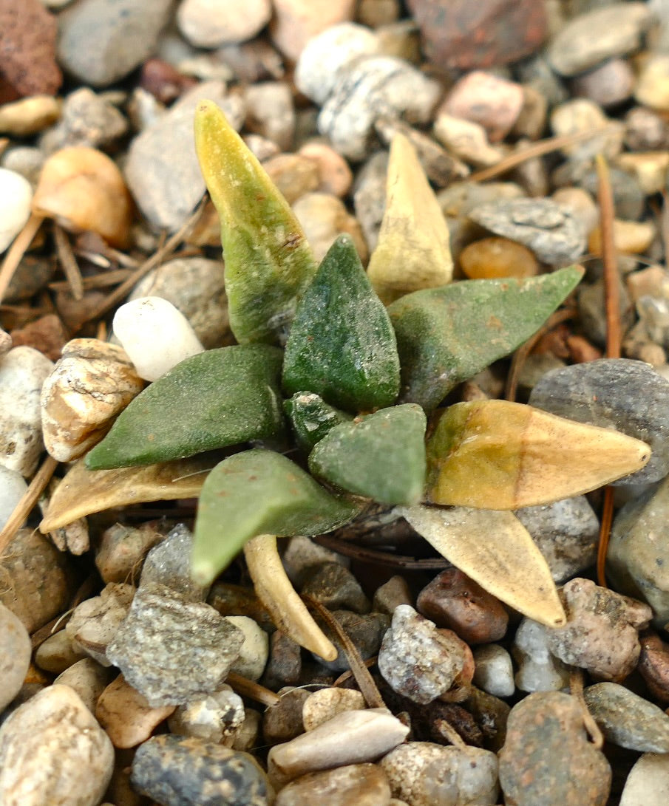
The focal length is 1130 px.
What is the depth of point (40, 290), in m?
0.15
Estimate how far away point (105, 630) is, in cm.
11.7
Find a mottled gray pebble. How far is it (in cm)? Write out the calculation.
Pixel: (172, 647)
Edge pixels: (116, 636), (233, 658)
Apparent span = √((233 - 116)² + (658 - 636)²) = 119 px
Physical span ≈ 1.2 cm
Distance from the camera = focal length · physical span / apparent span = 1130 · 1.2 / 119 = 11.4 cm
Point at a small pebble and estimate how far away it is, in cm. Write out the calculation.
Pixel: (337, 744)
Edge pixels: (267, 768), (401, 723)
Apparent span = √((401 - 267)² + (768 - 723)²) = 141 px
Physical span ≈ 1.4 cm
Distance from the camera = focal length · physical span / apparent span = 1130 · 1.4 / 141 = 11.2 cm
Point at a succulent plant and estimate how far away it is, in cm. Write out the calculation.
Pixel: (352, 397)
Edge pixels: (202, 353), (604, 484)
Apparent span = √((604 - 202)² + (484 - 353)²) = 423 px
Physical span ≈ 4.4 cm
Distance from the camera = focal length · physical span / apparent span = 1130 · 4.4 / 423 = 11.8 cm
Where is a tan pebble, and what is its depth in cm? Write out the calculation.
Pixel: (85, 397)
Edge pixels: (54, 458), (112, 345)
Apparent span = √((112 - 54)² + (458 - 345)²) = 127 px
Physical span ≈ 1.4 cm
Distance from the camera = focal length · physical span / apparent span = 1130 · 1.4 / 127 = 12.5 cm
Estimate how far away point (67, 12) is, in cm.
16.2
